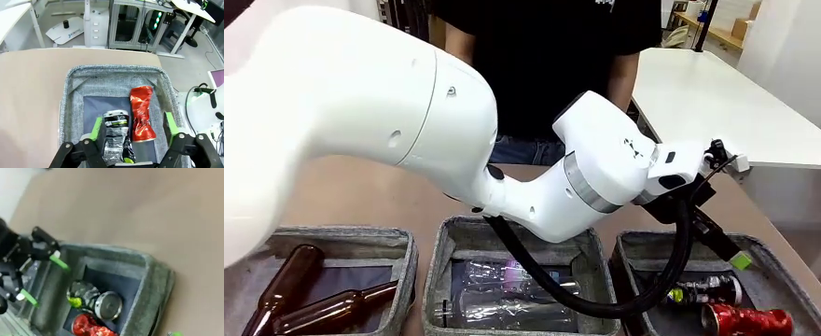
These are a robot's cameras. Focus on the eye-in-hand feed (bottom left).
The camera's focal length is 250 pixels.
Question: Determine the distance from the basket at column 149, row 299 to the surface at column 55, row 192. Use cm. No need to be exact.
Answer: 71 centimeters

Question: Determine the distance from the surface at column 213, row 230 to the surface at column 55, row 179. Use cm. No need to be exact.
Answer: 78 centimeters

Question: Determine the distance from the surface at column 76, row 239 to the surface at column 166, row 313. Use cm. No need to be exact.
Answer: 38 centimeters

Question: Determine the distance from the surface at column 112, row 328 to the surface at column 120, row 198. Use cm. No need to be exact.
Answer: 33 centimeters

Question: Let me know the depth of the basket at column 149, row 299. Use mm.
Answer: 389 millimeters

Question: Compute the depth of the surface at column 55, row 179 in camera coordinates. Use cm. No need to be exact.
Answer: 102 centimeters

